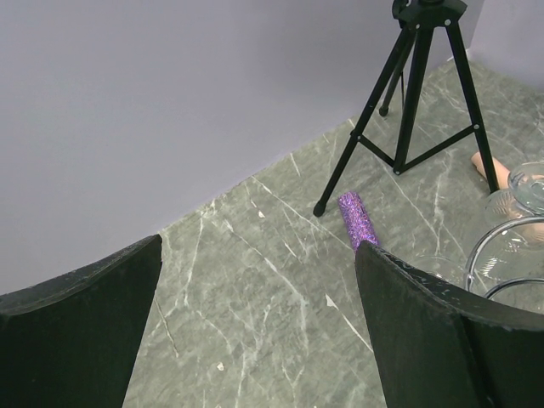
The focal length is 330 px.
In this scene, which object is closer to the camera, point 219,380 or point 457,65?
point 457,65

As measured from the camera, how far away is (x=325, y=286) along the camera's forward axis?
1.631 ft

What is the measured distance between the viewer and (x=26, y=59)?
0.36 m

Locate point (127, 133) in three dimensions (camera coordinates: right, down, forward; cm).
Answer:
(-20.3, -10.3, 46.7)

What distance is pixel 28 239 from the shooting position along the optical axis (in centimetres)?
48.9

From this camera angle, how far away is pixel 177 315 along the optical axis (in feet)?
1.67

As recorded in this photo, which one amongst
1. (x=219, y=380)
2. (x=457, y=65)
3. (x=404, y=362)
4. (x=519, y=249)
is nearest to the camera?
(x=404, y=362)

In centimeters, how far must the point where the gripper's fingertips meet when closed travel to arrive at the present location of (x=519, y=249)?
28.5

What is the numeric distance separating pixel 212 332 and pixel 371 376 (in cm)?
22.5

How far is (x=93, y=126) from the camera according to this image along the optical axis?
0.44 meters

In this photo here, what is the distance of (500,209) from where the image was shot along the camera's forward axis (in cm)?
31.4

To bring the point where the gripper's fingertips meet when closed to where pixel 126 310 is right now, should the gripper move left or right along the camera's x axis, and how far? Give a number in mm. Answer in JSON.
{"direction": "left", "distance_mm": 44}

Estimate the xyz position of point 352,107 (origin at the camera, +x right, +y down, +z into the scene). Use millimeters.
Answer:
(167, -203, 683)

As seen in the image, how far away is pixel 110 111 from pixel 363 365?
469mm

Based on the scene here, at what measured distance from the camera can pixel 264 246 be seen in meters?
0.55

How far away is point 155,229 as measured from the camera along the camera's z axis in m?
0.61

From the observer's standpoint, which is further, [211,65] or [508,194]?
[211,65]

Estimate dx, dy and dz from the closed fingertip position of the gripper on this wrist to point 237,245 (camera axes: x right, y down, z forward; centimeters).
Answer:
(-5.0, 4.8, 41.5)

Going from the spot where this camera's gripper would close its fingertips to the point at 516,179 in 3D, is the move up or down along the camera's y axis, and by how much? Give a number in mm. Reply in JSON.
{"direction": "up", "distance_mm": 40}

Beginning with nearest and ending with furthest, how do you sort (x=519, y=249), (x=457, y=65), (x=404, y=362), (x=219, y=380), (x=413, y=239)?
1. (x=404, y=362)
2. (x=519, y=249)
3. (x=457, y=65)
4. (x=219, y=380)
5. (x=413, y=239)

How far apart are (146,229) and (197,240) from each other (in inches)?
3.88

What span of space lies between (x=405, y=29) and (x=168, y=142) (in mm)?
355

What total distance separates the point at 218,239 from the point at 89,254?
22.1 centimetres

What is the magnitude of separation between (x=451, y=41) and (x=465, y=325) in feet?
1.26

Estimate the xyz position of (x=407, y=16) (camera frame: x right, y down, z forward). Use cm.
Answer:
(15.1, -21.0, 36.4)

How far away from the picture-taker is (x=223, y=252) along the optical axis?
561 mm

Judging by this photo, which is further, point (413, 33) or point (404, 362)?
point (413, 33)
